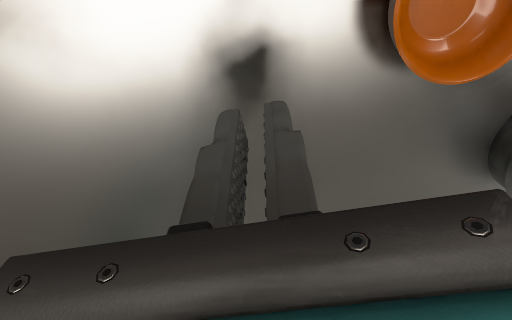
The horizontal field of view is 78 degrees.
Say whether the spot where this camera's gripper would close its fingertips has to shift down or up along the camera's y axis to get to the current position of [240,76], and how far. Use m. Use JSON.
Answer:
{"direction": "up", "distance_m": 0.043}

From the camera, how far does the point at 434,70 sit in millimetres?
201

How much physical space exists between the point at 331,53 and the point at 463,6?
8.7 centimetres

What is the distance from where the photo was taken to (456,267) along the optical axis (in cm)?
5.1

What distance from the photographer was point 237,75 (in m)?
0.227

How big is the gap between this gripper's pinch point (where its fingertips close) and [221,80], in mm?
89

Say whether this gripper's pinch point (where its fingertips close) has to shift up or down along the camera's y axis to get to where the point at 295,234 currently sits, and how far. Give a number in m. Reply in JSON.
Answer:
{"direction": "down", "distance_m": 0.032}

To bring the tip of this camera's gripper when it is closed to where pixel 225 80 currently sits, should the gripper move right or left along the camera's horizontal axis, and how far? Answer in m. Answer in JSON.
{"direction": "left", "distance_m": 0.022}

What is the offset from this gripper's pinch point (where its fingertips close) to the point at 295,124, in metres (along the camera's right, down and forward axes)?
(0.031, -0.010, 0.095)

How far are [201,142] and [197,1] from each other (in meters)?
0.100

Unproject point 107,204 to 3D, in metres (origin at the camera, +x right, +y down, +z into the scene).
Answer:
(-0.129, 0.039, 0.275)

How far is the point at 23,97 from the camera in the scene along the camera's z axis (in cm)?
22.7

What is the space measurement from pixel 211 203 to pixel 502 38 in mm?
215

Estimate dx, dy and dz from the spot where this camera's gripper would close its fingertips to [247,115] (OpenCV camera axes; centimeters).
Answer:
(-0.6, -1.7, 9.0)

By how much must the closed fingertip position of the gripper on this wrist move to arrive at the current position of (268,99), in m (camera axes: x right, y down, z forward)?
(0.009, -0.028, 0.085)

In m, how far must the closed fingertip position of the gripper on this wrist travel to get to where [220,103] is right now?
0.092

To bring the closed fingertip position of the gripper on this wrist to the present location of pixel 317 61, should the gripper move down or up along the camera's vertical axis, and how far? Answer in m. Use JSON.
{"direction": "up", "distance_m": 0.053}

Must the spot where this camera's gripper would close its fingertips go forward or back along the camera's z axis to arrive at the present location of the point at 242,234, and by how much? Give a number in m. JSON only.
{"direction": "back", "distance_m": 0.086}

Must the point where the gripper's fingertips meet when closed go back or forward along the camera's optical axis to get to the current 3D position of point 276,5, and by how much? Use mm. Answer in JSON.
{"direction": "forward", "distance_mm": 54}

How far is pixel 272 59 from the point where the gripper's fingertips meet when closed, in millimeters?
89
